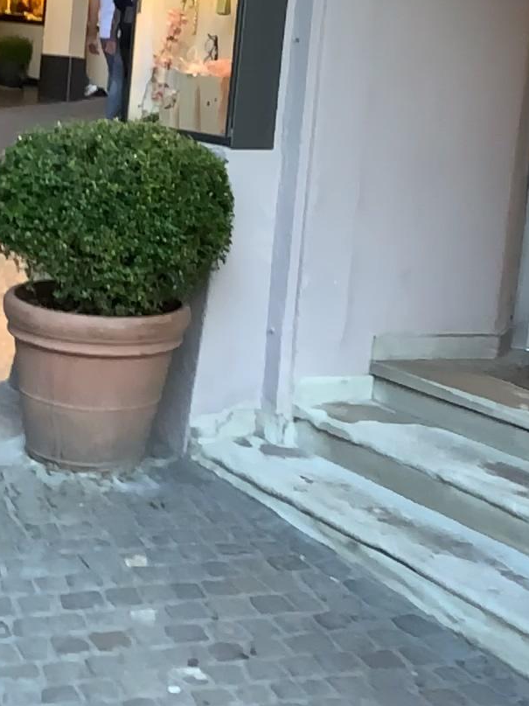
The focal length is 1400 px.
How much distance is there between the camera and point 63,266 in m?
3.87

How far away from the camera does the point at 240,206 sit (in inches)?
166

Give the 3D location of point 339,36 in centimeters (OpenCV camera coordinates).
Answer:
(22, -94, 410)

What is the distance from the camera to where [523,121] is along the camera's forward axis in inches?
184

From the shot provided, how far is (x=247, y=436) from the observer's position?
4251 millimetres

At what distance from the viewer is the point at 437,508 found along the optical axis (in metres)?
3.69

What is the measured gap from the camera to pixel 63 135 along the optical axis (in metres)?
3.96

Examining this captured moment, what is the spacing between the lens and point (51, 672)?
9.39ft

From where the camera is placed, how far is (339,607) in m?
3.35

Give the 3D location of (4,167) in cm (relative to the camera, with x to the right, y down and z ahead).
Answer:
(-74, -53, 393)

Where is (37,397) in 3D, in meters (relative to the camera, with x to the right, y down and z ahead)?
(-0.66, 0.13, 4.06)

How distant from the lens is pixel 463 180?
455 centimetres
